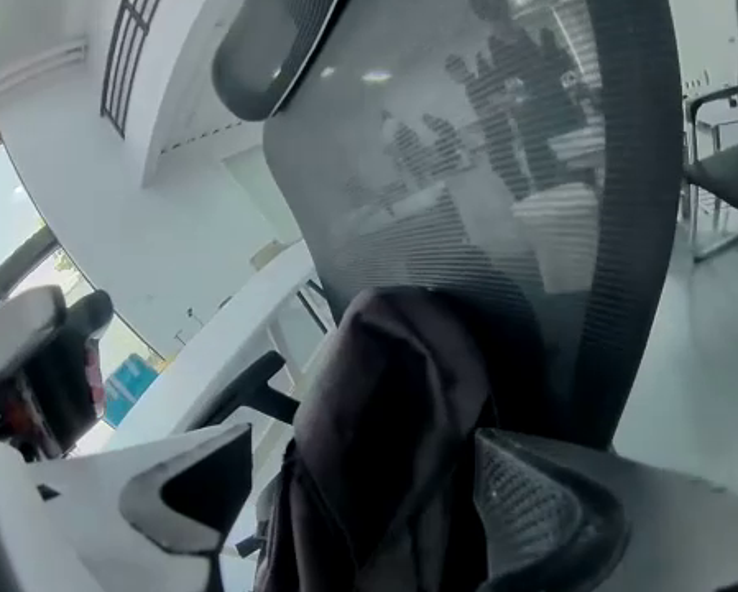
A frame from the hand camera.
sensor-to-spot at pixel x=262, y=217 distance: 3.53 m.
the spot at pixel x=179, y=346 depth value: 2.44 m.
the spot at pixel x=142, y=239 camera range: 2.25 m.
